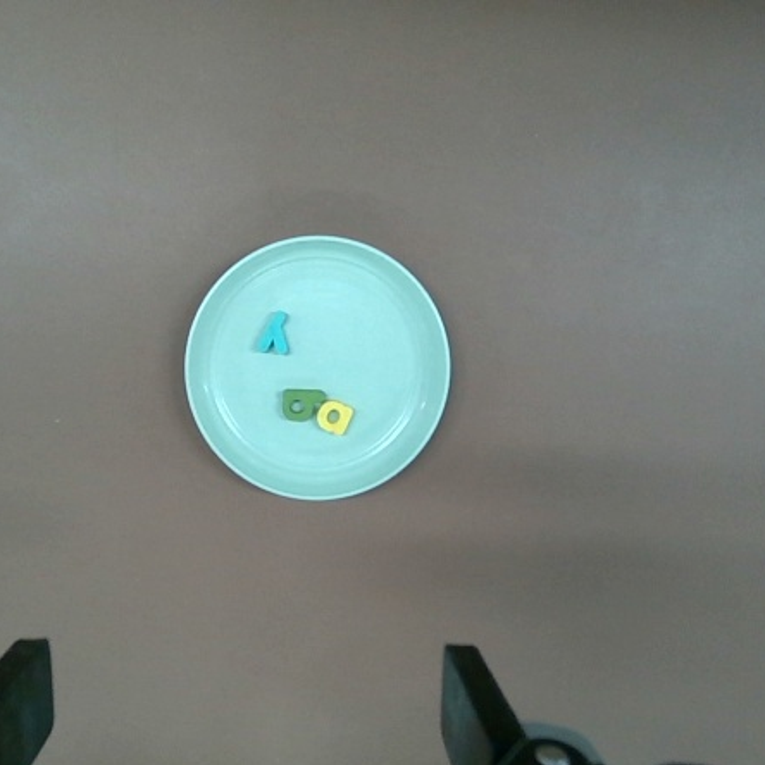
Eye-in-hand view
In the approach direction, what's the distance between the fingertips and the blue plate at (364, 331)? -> 359 mm.
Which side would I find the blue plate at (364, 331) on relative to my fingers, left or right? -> Right.
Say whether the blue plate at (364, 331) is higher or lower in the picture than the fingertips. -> Higher.
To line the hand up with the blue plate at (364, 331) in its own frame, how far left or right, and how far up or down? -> Right 66 mm, up 83 mm.
